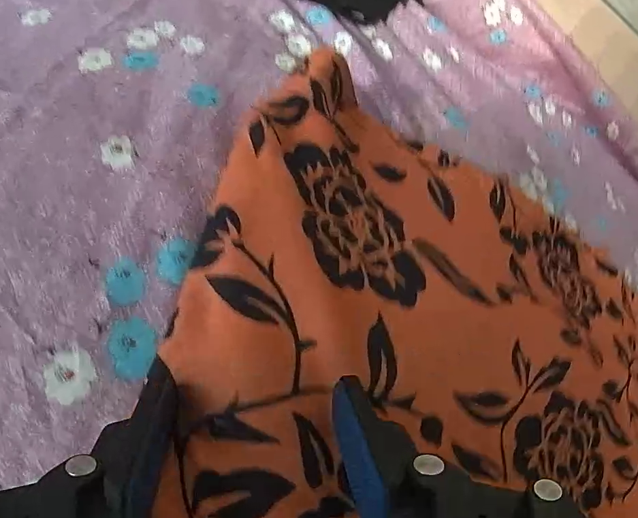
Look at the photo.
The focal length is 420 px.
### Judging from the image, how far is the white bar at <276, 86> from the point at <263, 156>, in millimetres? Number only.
not in frame

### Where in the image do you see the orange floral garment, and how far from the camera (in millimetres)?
<423, 301>, 167 mm

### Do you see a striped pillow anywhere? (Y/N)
N

